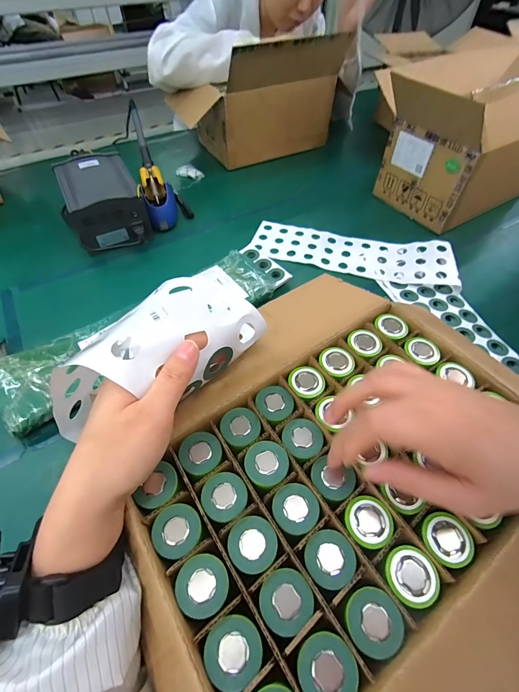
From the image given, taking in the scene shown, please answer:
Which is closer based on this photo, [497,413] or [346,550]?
[497,413]

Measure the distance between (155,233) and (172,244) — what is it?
0.043 metres

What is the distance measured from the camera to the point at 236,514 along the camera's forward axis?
0.231 metres

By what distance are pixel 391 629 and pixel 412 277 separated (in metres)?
0.531

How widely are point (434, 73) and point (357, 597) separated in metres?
1.140

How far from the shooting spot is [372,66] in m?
0.857

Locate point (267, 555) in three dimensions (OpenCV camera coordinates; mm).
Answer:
(6, 138, 218)

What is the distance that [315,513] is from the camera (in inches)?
9.12

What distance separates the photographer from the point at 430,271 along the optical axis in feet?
1.934

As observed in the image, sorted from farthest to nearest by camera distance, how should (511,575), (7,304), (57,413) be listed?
(7,304) > (57,413) > (511,575)

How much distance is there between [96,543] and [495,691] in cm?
26.0

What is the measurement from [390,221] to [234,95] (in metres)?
0.429

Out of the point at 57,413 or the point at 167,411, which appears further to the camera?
the point at 57,413

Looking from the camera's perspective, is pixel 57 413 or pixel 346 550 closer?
pixel 346 550

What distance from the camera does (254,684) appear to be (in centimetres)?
17.8

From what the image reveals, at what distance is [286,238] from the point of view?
0.667m

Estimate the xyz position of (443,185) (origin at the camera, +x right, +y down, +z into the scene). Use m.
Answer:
(0.345, -0.300, 0.619)

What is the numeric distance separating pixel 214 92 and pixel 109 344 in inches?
29.05

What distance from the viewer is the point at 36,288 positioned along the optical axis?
582 mm

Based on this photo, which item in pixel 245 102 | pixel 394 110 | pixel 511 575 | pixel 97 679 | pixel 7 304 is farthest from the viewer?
pixel 245 102

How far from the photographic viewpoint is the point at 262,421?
0.273m

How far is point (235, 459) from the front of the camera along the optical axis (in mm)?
254

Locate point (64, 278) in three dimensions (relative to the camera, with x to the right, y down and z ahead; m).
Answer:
(-0.356, -0.123, 0.604)
